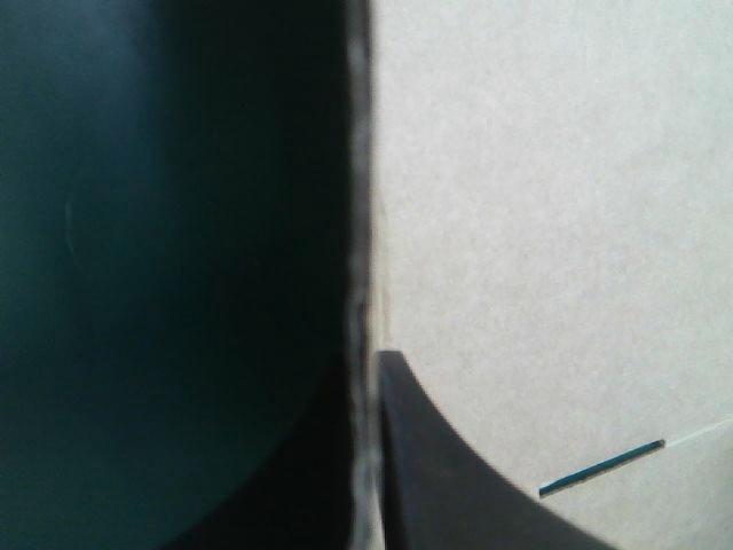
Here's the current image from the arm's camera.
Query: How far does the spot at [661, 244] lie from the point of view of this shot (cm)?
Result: The depth is 19.8 cm.
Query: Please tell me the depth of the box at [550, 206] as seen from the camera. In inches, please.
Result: I'd estimate 6.8 in.
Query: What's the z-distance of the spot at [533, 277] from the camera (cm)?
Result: The camera is 17.6 cm from the spot at [533, 277].
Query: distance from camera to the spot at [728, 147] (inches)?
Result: I'd estimate 7.9 in.
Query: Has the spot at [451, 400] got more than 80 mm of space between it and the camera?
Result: yes
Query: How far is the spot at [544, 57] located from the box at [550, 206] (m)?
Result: They're about 0.043 m apart.
